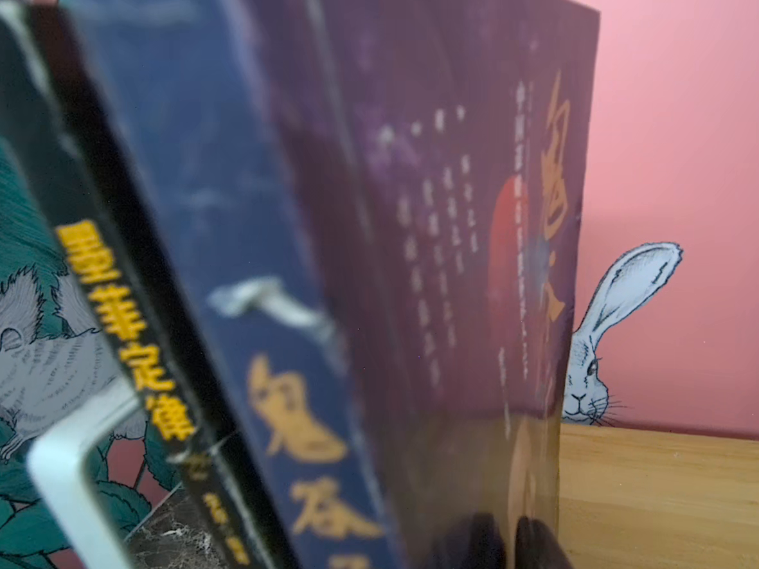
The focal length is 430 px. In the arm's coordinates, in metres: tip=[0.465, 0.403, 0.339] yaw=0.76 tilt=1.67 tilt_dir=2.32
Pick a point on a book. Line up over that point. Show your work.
Book: pixel (12, 42)
Going straight down, the gripper lands: below the image
Offset right in the image ≈ -0.042 m
Offset up in the image ≈ -0.007 m (as if seen from straight overhead; perspective puts the point's pixel above the landing spot)
Image right, in the arm's axes = (cos(yaw), sin(yaw)) = (cos(0.76), sin(0.76)) = (0.725, 0.689)
Image up, in the arm's axes = (-sin(yaw), cos(yaw)) = (-0.689, 0.725)
Move = offset right × image right + offset up × image up = -0.042 × (0.725, 0.689) + (-0.007) × (-0.689, 0.725) = (-0.026, -0.034) m
Target = tip + move = (0.465, 0.403) + (-0.026, -0.034) = (0.439, 0.369) m
Length of the move = √((-0.026)² + (-0.034)²) = 0.043 m
Lined up to begin with (within 0.02 m)? 0.043 ≥ 0.02, so no
